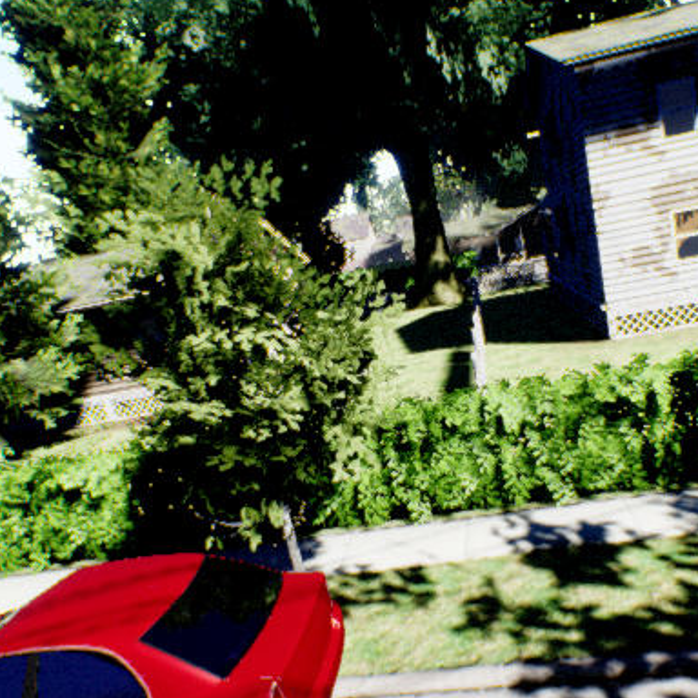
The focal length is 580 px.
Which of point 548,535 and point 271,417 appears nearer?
point 271,417

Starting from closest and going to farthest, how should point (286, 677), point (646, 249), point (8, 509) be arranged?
point (286, 677)
point (8, 509)
point (646, 249)

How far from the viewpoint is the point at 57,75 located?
2581 cm

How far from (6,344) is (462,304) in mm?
23822

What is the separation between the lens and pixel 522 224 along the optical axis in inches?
2364

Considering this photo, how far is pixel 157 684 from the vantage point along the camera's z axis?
4.68m

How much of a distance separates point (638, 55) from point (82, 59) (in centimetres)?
2280

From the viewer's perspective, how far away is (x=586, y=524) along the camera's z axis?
747 centimetres

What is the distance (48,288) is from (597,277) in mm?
17899

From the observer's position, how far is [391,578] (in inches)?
289

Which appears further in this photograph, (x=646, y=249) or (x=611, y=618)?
(x=646, y=249)

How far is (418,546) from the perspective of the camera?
8.00 metres

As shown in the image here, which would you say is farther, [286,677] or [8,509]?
[8,509]

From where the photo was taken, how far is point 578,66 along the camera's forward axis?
16115 mm

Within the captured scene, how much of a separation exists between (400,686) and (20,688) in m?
3.29

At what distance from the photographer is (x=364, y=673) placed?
5784mm

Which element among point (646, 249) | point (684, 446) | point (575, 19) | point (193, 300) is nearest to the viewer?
point (193, 300)

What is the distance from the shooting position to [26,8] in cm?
2577

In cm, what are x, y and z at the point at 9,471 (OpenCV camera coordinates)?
(-607, 226, 1108)

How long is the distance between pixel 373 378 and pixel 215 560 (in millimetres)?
2583

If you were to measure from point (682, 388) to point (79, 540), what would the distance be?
9.74 meters

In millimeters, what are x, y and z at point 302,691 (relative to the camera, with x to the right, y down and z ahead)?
(-366, 2877, 4828)

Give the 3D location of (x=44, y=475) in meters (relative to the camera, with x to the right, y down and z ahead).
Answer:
(-5.00, 2.13, 10.13)
